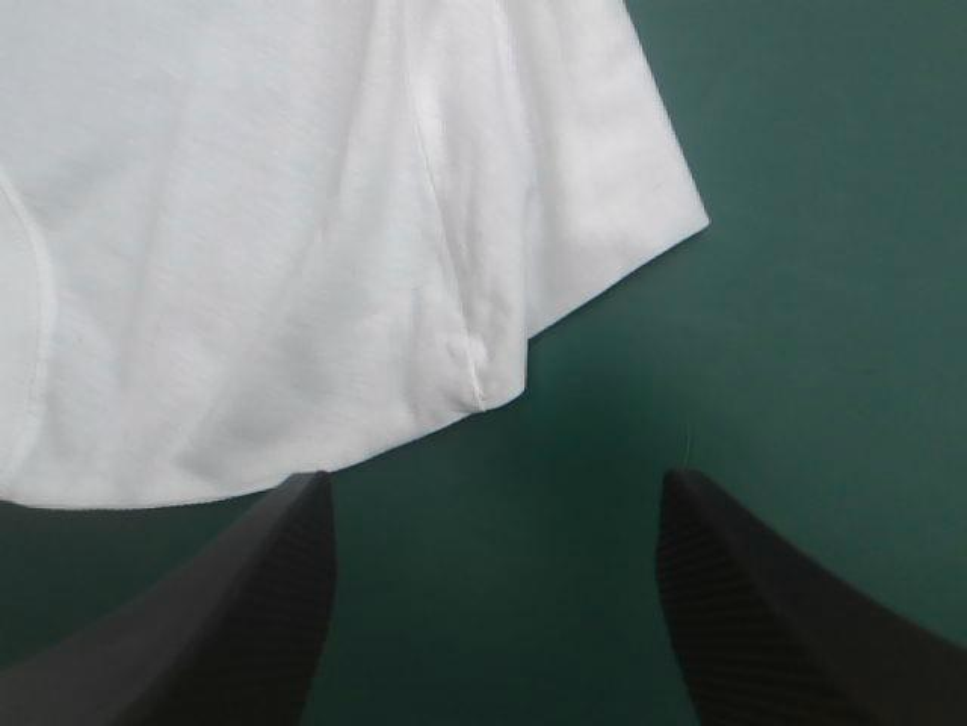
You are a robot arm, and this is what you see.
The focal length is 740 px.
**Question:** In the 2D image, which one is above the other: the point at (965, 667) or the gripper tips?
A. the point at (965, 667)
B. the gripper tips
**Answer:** B. the gripper tips

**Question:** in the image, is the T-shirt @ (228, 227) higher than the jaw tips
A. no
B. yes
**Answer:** B. yes

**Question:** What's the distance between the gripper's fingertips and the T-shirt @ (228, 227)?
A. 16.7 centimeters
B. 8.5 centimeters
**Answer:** A. 16.7 centimeters

